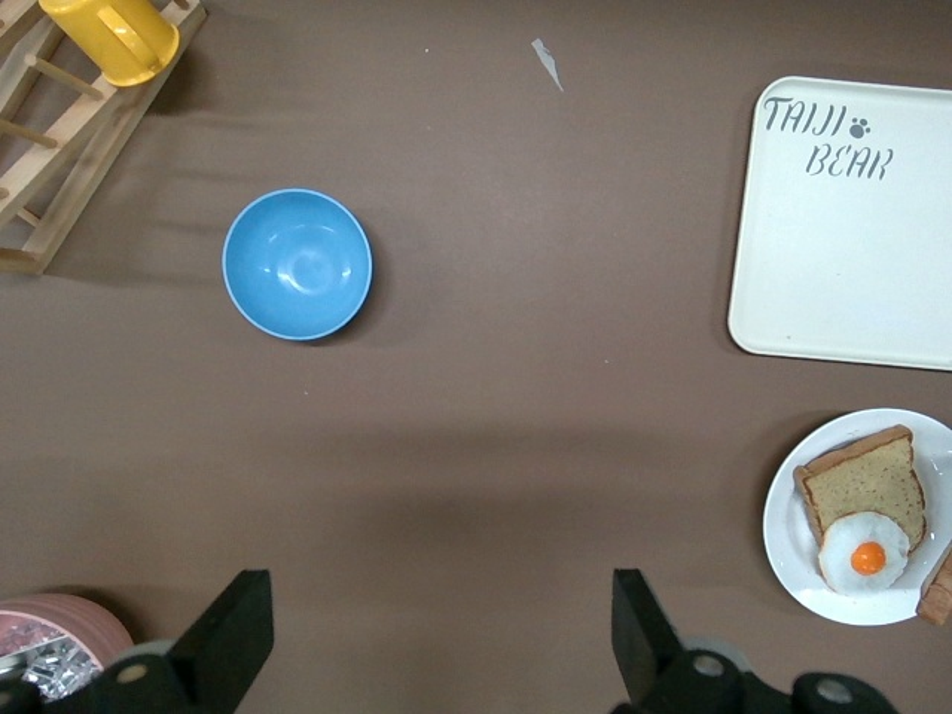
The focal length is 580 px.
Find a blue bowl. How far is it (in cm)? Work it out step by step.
Position in the image: (296, 265)
Edge pixels: (297, 189), (297, 341)
Apparent size = 341 - 189 = 152 px
Real size ≈ 13.8 cm
Depth = focal length · real size / apparent size = 580 · 13.8 / 152 = 52.7 cm
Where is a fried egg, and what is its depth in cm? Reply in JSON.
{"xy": [867, 554], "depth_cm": 55.7}
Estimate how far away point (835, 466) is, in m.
0.55
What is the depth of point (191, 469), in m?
0.59
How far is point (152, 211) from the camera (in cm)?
56.9
